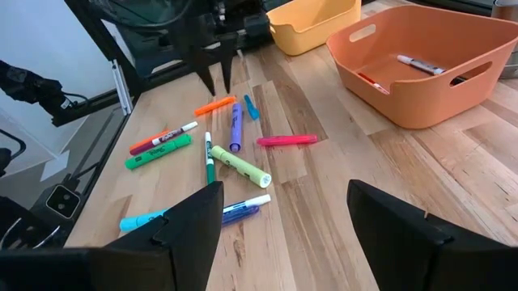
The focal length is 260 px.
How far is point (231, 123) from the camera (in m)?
0.47
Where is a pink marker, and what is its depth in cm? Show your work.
Position in the image: (283, 140)
Edge pixels: (256, 141), (316, 138)
Size in pixels = √((316 − 256)² + (141 − 138)²) = 60 px
Actual size ≈ 8.8 cm
Depth = focal length × actual size ÷ size in pixels = 260 × 8.8 ÷ 60 = 38.1 cm
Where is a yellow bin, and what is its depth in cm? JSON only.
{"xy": [303, 13], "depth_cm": 65.6}
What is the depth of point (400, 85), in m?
0.27
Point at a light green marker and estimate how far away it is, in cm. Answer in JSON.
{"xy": [260, 177], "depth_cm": 32.5}
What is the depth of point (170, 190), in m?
0.39
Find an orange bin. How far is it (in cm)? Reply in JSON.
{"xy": [464, 43], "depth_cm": 33.5}
